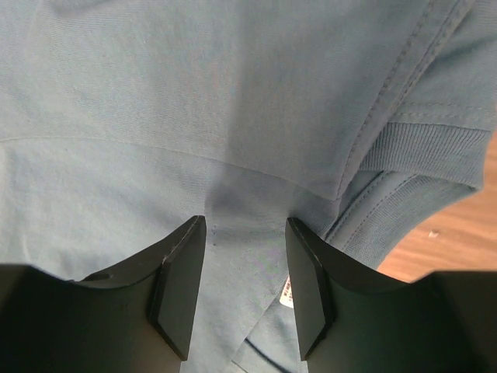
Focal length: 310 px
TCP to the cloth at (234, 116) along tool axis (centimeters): 3.3
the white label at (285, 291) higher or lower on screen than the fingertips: lower
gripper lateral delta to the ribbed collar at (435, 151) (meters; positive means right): +0.075
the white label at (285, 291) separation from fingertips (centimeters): 5.2
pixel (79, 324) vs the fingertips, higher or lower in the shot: lower
